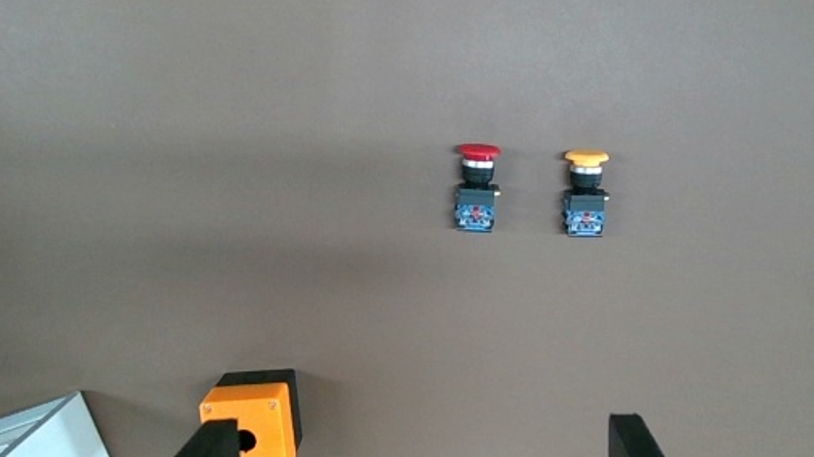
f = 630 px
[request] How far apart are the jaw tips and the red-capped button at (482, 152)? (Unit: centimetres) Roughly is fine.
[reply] ~41 centimetres
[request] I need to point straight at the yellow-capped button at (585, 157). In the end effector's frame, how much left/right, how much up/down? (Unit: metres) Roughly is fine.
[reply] 0.12 metres right, 0.05 metres up
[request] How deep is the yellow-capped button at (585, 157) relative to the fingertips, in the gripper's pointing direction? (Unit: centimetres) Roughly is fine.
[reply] ~41 centimetres
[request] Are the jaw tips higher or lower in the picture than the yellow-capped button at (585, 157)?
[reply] lower
